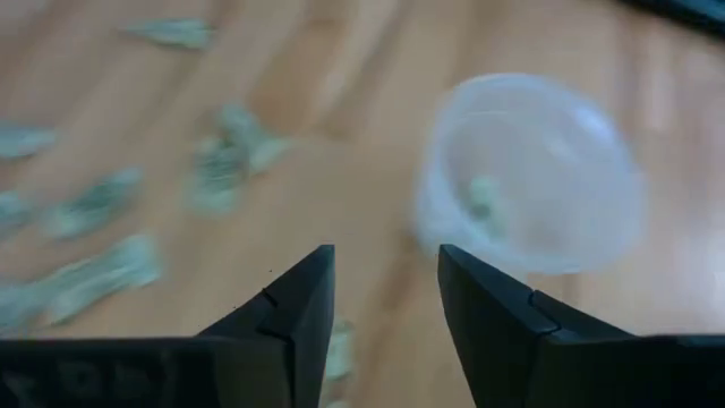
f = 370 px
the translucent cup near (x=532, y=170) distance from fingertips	0.161 meters.
